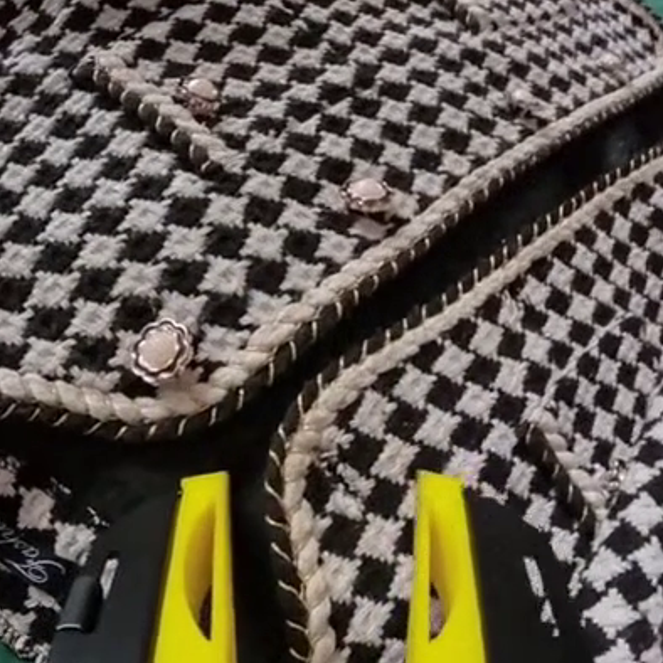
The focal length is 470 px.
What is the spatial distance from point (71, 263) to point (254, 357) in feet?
0.339

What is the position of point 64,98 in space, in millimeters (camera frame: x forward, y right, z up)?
(256, -155, 153)

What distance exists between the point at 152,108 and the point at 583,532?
33.4 centimetres

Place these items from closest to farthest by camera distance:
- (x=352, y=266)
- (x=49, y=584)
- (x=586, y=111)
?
1. (x=49, y=584)
2. (x=352, y=266)
3. (x=586, y=111)

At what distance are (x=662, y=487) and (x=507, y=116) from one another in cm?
26.1

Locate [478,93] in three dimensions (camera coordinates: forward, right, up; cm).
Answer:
(32.7, 10.2, 17.8)

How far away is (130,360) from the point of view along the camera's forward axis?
8.13 inches

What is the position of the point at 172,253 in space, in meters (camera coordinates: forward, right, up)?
(0.230, -0.076, 0.041)

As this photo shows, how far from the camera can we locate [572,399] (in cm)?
25.2

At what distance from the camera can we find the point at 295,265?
0.794ft

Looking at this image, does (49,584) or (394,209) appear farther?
(394,209)

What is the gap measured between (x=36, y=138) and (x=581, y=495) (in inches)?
14.11

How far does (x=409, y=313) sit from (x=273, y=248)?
7.6 centimetres

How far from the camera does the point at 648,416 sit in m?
0.250

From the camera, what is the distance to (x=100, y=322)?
0.209 meters

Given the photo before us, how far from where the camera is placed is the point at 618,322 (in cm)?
28.4

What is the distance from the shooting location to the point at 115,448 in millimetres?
196

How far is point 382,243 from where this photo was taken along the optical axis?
0.256 metres

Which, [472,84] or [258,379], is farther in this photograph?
[472,84]

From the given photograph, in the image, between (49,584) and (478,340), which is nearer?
(49,584)

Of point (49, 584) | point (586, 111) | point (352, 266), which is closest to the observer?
point (49, 584)

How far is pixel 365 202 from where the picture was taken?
0.873 ft

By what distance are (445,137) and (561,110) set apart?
10.9 cm
